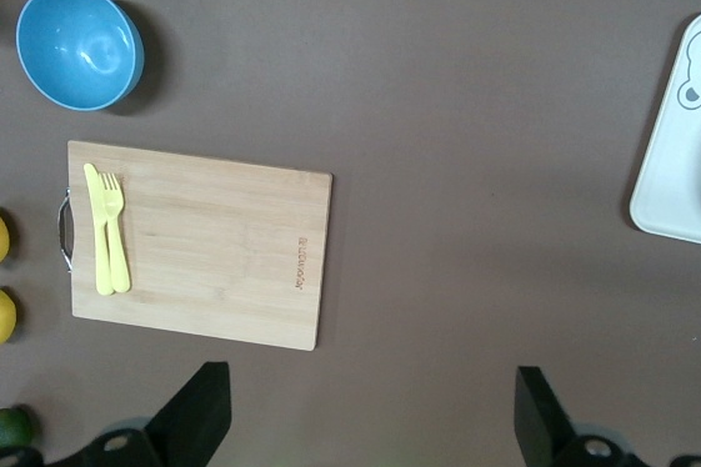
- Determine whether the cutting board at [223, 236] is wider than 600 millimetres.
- No
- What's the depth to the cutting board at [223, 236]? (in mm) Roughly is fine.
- 612 millimetres
